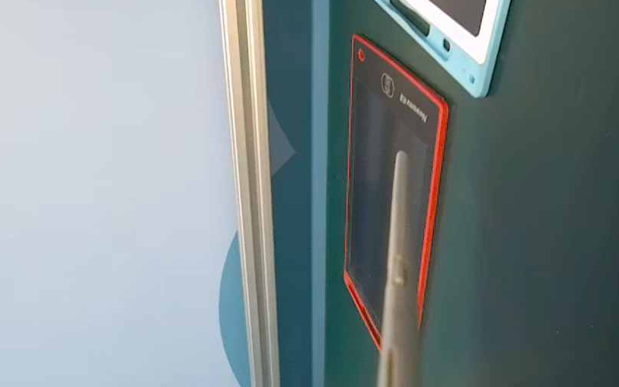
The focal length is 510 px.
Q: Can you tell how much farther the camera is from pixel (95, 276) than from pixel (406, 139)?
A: 19.3 cm.
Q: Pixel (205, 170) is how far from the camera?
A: 49.8 cm.
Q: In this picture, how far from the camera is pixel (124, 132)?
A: 46.0 cm.
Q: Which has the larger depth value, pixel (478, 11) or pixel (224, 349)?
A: Pixel (224, 349).
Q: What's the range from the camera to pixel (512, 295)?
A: 23.5 cm.
